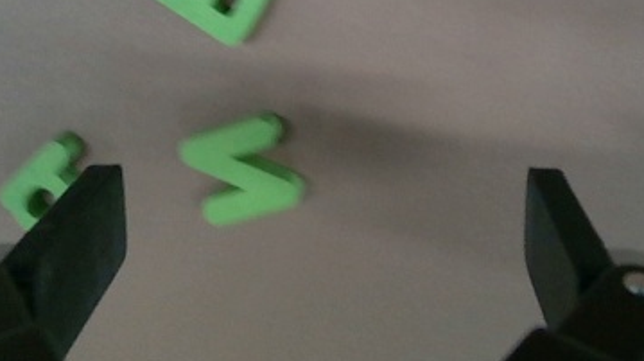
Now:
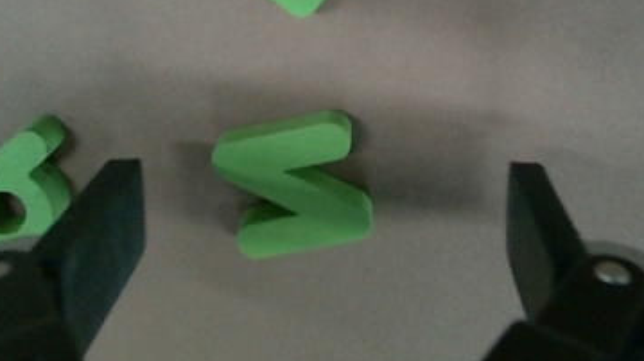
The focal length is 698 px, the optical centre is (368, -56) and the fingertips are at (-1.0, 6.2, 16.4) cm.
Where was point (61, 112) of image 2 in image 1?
[75, 127]
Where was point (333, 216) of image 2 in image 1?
[272, 190]
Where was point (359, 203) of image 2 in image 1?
[292, 180]
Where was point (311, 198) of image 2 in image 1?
[253, 177]
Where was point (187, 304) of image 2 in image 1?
[174, 266]
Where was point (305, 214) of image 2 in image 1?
[251, 190]
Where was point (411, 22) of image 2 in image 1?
[314, 44]
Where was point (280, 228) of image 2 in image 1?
[233, 202]
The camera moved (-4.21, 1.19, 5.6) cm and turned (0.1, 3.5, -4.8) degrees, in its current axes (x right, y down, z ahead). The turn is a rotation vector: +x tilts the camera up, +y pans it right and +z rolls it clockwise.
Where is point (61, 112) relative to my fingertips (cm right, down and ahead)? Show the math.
Match in image 1: (75, 127)
Lens distortion: small
With the camera's turn undone = (75, 127) rotated by (-0.1, -3.5, 4.8) degrees = (8, 106)
Parallax in x = 8 - 61 = -53 px
Pixels from centre = 8 - 368 = -360 px
Depth = (focal length × move right - pixels from centre × move ahead) / parallax = (698 × (-4.21) - (-360) × 5.6) / (-53) = (-2938.58 - (-2016)) / (-53) = -922.58 / (-53) = 17.4 cm
Right of the camera = (x - centre x) × depth / focal length = (61 - 368) × 17.4 / 698 = -7.7 cm
Down from the camera = (y - centre y) × depth / focal length = (112 - (-56)) × 17.4 / 698 = 4.2 cm
From the fingertips = (right, down, depth) - fingertips = (-7.7, 4.2, 17.4) - (-1.0, 6.2, 16.4) = (-6.7, -2.0, 1.0) cm
Would closing now pinch that exact spot? no
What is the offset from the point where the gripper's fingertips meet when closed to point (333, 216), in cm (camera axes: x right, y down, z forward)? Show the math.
Match in image 1: (272, 190)
Lens distortion: small
With the camera's turn undone = (272, 190) rotated by (-0.1, -3.5, 4.8) degrees = (207, 183)
Parallax in x = 207 - 333 = -126 px
Pixels from centre = 207 - 368 = -161 px
Depth = (focal length × move right - pixels from centre × move ahead) / parallax = (698 × (-4.21) - (-161) × 5.6) / (-126) = (-2938.58 - (-901.6)) / (-126) = -2036.98 / (-126) = 16.2 cm
Right of the camera = (x - centre x) × depth / focal length = (333 - 368) × 16.2 / 698 = -0.8 cm
Down from the camera = (y - centre y) × depth / focal length = (216 - (-56)) × 16.2 / 698 = 6.3 cm
From the fingertips = (right, down, depth) - fingertips = (-0.8, 6.3, 16.2) - (-1.0, 6.2, 16.4) = (0.2, 0.1, -0.2) cm
Would closing now pinch that exact spot? yes
